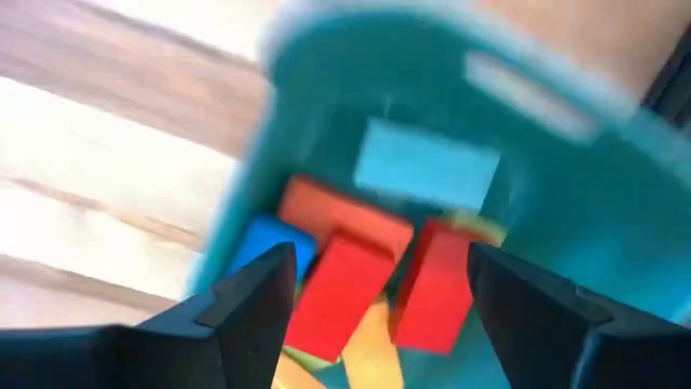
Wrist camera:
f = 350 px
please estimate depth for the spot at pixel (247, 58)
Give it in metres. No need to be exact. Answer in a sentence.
Seen from the camera, the spot at pixel (247, 58) lies at a depth of 0.15 metres.
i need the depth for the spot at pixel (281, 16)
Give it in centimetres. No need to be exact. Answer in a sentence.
In this image, the depth of the spot at pixel (281, 16) is roughly 15 centimetres.
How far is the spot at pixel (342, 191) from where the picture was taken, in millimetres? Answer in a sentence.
Measured from the camera, the spot at pixel (342, 191) is 173 millimetres away.
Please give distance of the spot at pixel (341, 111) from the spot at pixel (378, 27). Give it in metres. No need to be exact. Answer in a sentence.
The direct distance between the spot at pixel (341, 111) and the spot at pixel (378, 27) works out to 0.04 metres.
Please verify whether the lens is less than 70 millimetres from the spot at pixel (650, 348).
yes
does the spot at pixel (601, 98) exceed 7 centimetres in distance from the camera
yes
